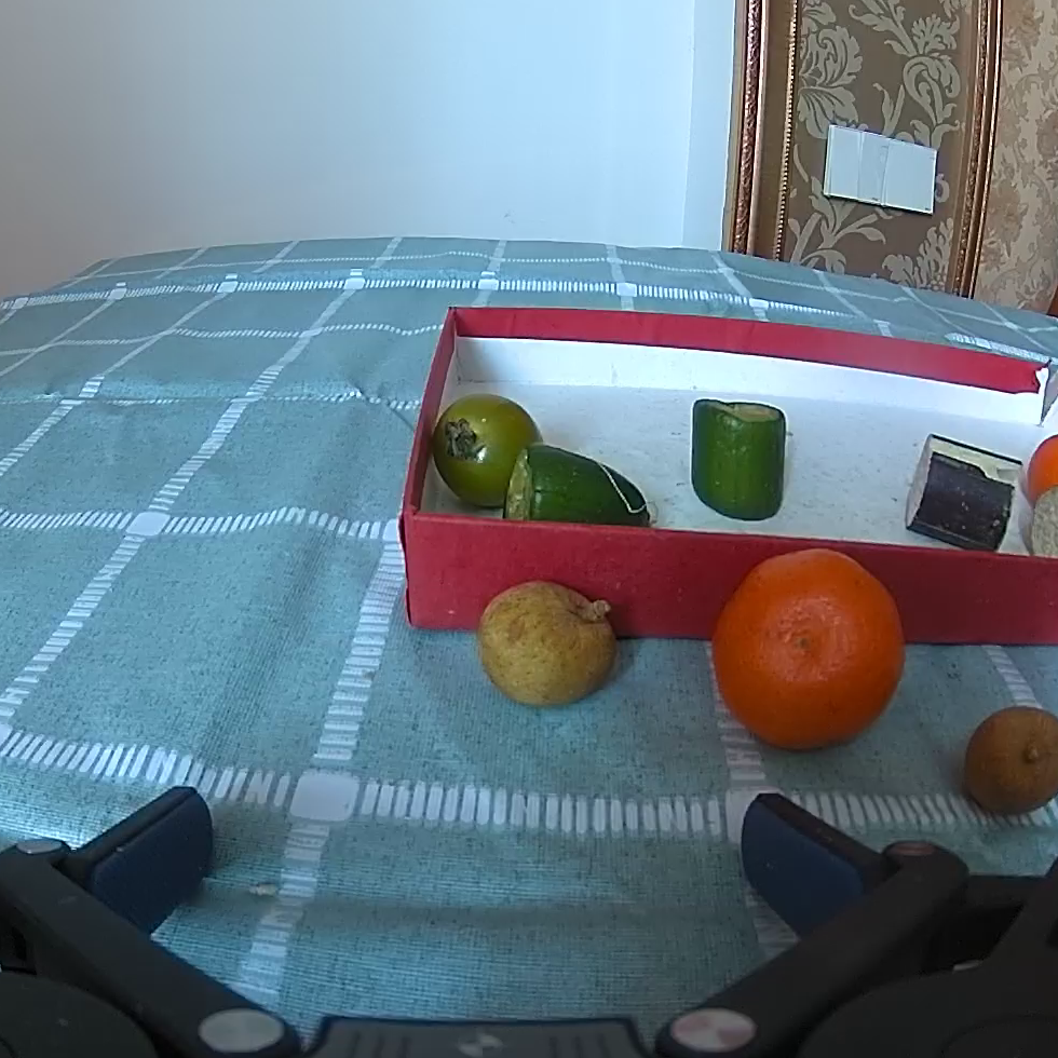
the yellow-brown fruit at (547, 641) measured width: 0.03 m.
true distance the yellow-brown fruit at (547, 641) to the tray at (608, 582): 0.03 m.
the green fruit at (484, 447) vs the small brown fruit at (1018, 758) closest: The small brown fruit.
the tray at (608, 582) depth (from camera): 0.19 m.
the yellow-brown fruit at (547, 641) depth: 0.17 m.
